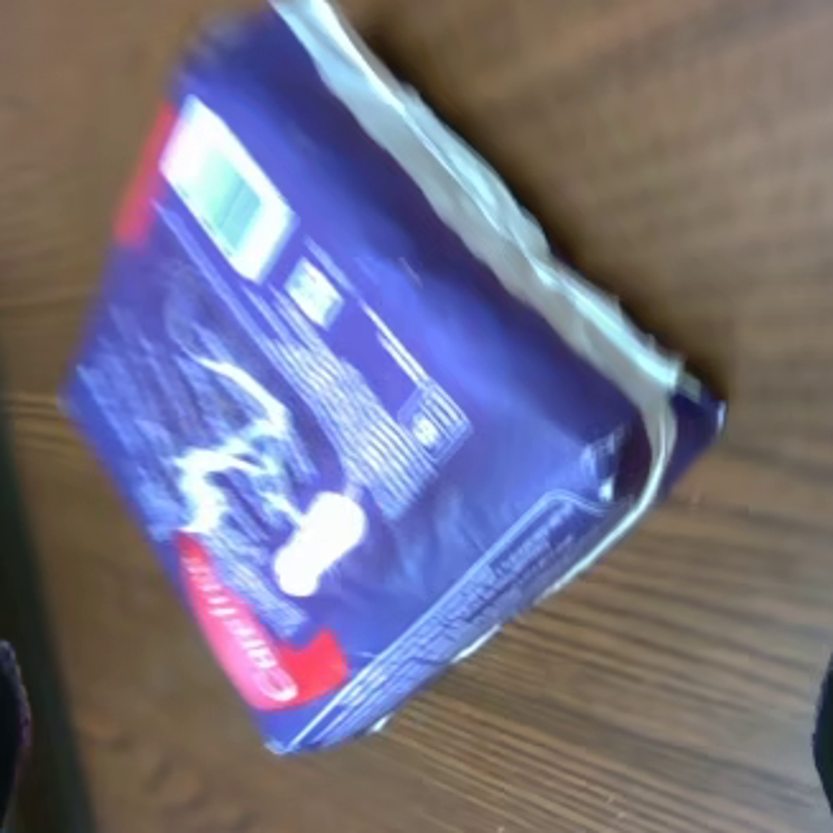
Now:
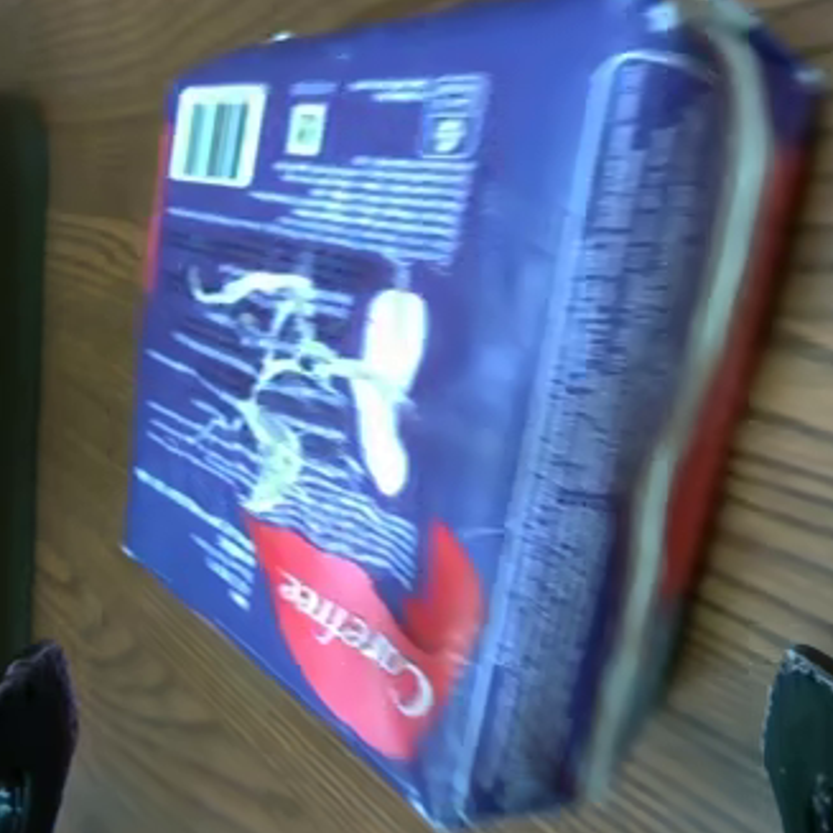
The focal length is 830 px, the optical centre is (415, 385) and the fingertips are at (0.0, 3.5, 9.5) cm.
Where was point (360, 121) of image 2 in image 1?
[363, 339]
